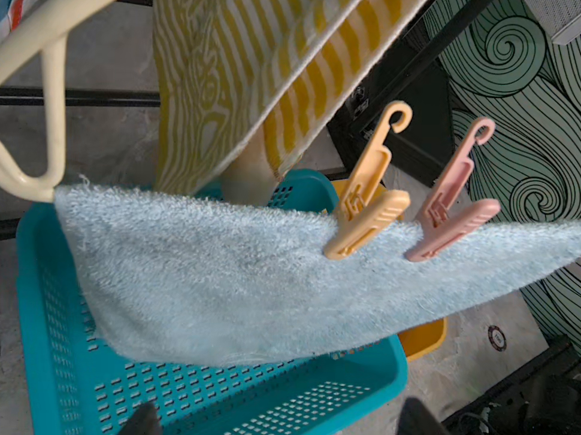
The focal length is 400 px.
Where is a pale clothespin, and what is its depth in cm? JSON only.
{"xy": [365, 215], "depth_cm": 18.3}
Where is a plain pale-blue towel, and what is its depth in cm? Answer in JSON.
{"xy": [209, 283], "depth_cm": 21.6}
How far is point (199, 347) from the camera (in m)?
0.28
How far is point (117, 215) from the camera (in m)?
0.17
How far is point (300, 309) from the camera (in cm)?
26.0
